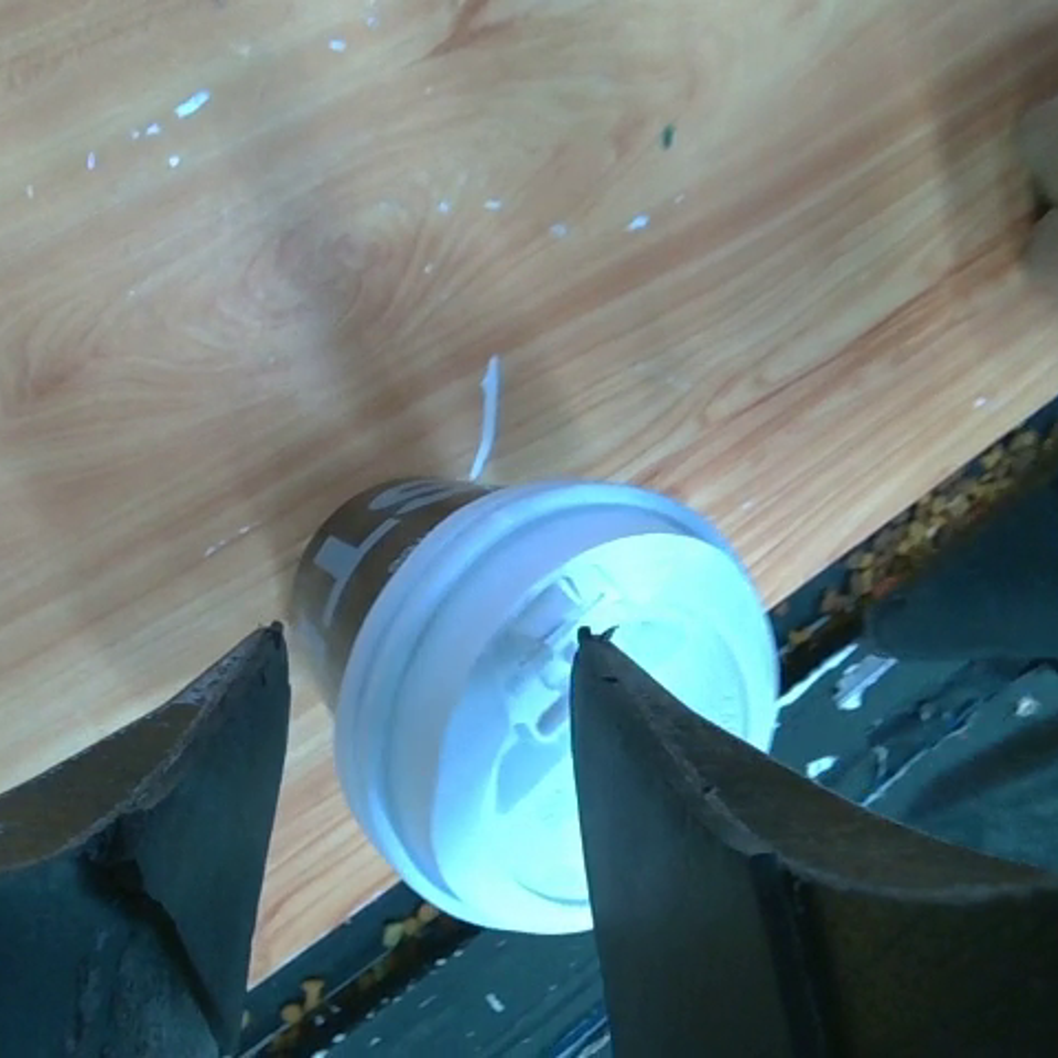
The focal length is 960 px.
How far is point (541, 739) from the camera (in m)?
0.160
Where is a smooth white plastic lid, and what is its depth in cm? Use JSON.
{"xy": [560, 556], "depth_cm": 15.4}
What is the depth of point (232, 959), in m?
0.104
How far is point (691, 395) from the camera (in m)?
0.291
